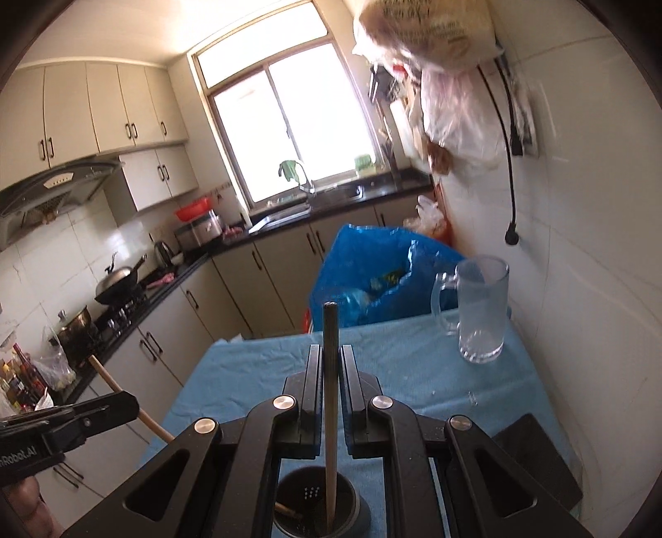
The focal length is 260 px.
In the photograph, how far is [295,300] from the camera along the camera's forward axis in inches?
65.02

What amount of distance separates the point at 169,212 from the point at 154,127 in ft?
2.58

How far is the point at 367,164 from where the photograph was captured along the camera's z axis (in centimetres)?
169.9

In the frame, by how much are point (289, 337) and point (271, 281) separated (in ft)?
3.56

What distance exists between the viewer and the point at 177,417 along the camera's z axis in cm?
42.0

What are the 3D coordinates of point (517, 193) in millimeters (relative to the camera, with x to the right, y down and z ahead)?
(400, -196, 393)

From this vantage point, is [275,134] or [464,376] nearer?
[464,376]

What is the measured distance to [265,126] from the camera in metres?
1.67

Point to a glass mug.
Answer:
[480,311]

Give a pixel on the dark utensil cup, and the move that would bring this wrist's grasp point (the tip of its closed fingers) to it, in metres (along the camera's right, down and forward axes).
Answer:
(317, 505), offset (-0.011, 0.193, 0.064)

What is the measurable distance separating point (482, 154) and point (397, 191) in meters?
0.86

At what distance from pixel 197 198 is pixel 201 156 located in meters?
0.38

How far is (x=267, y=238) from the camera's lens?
145.9 cm

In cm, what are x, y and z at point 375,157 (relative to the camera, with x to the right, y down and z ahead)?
(36.3, -95.2, 167.0)

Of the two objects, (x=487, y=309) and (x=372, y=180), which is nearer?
(x=487, y=309)

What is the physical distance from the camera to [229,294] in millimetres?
1704

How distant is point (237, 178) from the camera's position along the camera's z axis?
1886mm

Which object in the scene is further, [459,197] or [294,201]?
[294,201]

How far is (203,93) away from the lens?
1503 millimetres
